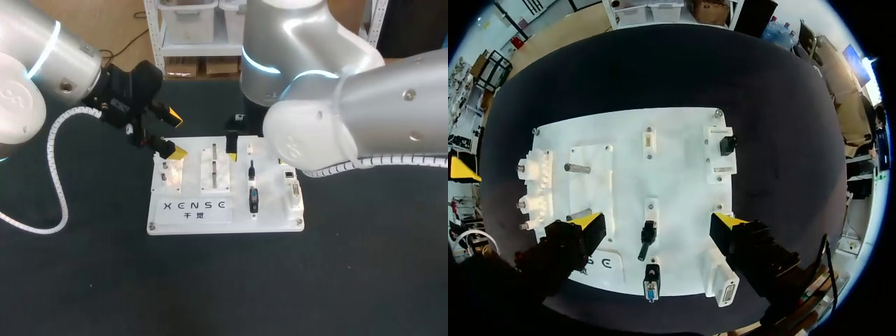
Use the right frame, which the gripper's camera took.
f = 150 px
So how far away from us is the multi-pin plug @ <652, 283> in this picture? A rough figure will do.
4 in
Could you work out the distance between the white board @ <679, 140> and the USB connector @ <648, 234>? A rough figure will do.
4 in
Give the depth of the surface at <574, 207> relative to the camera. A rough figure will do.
6 in
